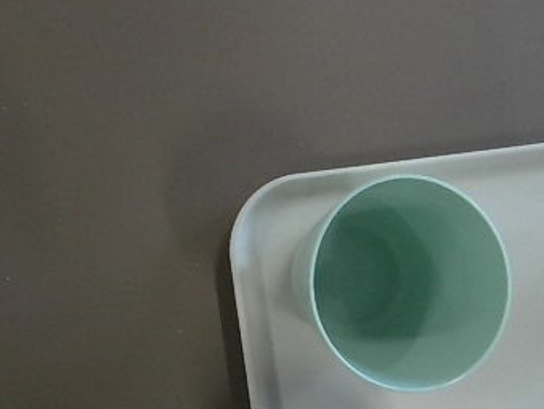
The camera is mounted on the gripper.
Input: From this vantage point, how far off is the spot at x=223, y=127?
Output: 13.8 inches
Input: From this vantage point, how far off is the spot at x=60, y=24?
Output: 13.4 inches
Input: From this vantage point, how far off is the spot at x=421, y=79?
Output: 14.5 inches
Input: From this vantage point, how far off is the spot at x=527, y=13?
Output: 15.0 inches
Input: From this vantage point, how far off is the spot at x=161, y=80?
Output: 13.6 inches
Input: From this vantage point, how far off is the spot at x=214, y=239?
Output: 13.6 inches
